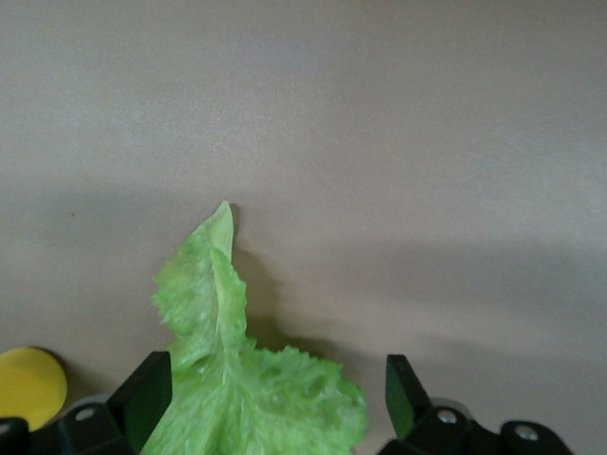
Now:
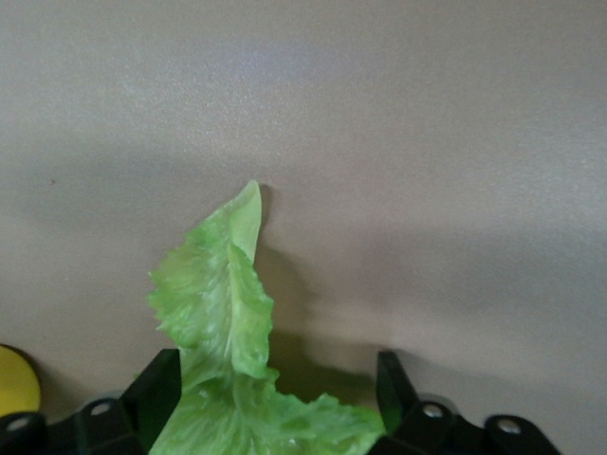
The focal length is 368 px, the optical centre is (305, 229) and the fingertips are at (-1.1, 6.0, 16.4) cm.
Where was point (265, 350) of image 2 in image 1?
[243, 320]
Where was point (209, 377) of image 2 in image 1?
[204, 355]
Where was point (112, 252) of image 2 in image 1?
[121, 265]
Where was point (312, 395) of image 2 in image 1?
[279, 346]
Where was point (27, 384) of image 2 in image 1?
[56, 378]
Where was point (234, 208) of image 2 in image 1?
[212, 222]
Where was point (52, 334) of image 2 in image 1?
[75, 335]
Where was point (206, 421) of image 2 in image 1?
[206, 390]
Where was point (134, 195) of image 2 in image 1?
[136, 221]
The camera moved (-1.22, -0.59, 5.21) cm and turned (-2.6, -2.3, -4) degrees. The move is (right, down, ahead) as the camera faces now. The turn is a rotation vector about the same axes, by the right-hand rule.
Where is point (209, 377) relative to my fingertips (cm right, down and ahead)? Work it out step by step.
Same point in image 1: (204, 355)
Lens distortion: small
Corrected for the turn = (204, 355) rotated by (2.6, 2.3, 4) degrees = (213, 329)
Shift in y = 329 − 377 = -48 px
Pixels from centre = 329 − 229 = 100 px
Depth = (focal length × move down − pixels from centre × move ahead) / shift = (368 × (-0.59) − 100 × 5.21) / (-48) = (-217.12 − 521) / (-48) = -738.12 / (-48) = 15.4 cm
Right of the camera = (x − centre x) × depth / focal length = (209 − 305) × 15.4 / 368 = -4.0 cm
Down from the camera = (y − centre y) × depth / focal length = (377 − 229) × 15.4 / 368 = 6.2 cm
From the fingertips = (right, down, depth) − fingertips = (-4.0, 6.2, 15.4) − (-1.1, 6.0, 16.4) = (-2.9, 0.2, -1.0) cm
Between the fingers? maybe
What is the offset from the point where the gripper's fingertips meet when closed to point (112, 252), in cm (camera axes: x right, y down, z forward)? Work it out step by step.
Same point in image 1: (121, 265)
Lens distortion: small
Corrected for the turn = (121, 265) rotated by (2.6, 2.3, 4) degrees = (138, 236)
Shift in x = 138 − 112 = 26 px
Pixels from centre = 138 − 305 = -167 px
Depth = (focal length × move right − pixels from centre × move ahead) / shift = (368 × (-1.22) − (-167) × 5.21) / 26 = (-448.96 − (-870.07)) / 26 = 421.11 / 26 = 16.2 cm
Right of the camera = (x − centre x) × depth / focal length = (112 − 305) × 16.2 / 368 = -8.5 cm
Down from the camera = (y − centre y) × depth / focal length = (252 − 229) × 16.2 / 368 = 1.0 cm
From the fingertips = (right, down, depth) − fingertips = (-8.5, 1.0, 16.2) − (-1.1, 6.0, 16.4) = (-7.4, -5.0, -0.2) cm
Between the fingers? no
